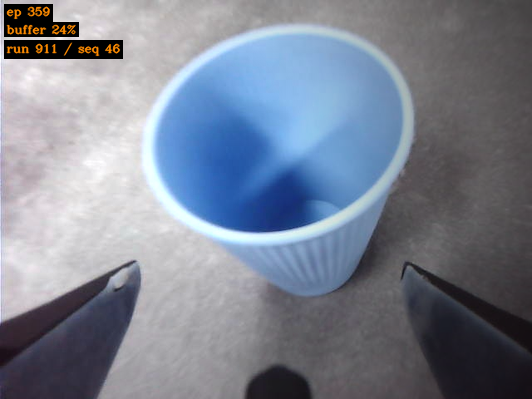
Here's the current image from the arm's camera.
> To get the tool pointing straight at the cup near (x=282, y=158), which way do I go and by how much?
Right 0.005 metres, up 0.027 metres.
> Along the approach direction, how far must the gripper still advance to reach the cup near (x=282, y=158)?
~0.054 metres.
